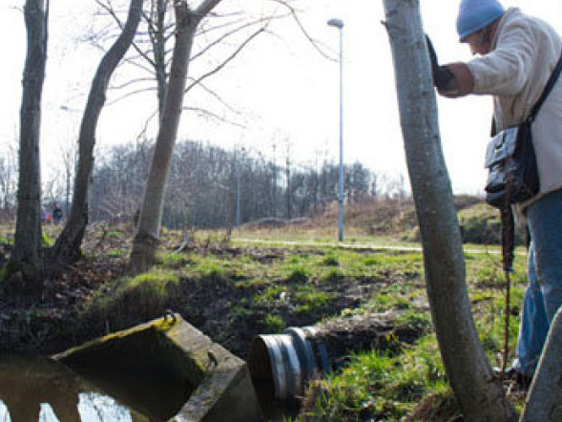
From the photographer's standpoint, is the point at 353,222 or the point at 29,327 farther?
the point at 353,222

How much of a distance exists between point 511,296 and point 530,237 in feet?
7.97

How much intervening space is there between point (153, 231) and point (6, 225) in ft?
26.4

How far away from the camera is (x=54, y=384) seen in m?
5.77

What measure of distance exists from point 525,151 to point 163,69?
13713 millimetres

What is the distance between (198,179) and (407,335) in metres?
17.2

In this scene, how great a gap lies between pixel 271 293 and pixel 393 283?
5.24 feet

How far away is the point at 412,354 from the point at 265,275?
14.7ft

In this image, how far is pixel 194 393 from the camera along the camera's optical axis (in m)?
4.40

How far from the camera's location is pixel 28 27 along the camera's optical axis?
8.43m

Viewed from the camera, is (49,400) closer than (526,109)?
No

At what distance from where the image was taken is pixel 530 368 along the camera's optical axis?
122 inches

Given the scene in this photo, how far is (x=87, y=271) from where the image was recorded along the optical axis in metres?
8.86

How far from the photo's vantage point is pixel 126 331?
20.4ft

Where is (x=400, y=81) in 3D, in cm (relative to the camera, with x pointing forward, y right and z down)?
(255, 49, -53)

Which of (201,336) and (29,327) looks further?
(29,327)

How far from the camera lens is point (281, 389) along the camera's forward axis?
4.69m

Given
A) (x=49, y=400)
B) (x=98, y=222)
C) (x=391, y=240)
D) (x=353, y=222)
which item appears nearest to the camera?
(x=49, y=400)

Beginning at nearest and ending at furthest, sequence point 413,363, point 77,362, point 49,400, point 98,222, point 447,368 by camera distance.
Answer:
point 447,368 → point 413,363 → point 49,400 → point 77,362 → point 98,222

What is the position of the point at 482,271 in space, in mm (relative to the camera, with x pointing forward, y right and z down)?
(6942, 2254, 691)

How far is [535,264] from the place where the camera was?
3.00 metres

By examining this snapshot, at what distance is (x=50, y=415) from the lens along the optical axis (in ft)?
15.9

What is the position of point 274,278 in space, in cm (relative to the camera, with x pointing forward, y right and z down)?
(847, -10, 96)
